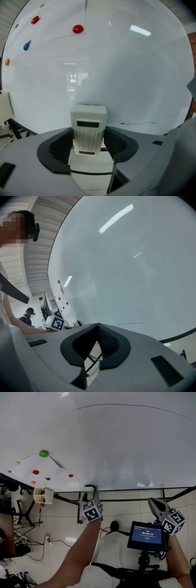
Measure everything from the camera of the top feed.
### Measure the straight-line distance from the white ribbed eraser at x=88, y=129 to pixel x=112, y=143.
0.036 m

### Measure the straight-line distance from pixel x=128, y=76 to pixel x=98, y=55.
0.074 m

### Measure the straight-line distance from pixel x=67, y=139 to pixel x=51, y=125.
0.124 m

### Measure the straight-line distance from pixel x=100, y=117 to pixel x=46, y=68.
0.149 m

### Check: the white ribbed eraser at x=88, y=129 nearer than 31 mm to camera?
No

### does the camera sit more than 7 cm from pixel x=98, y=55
Yes

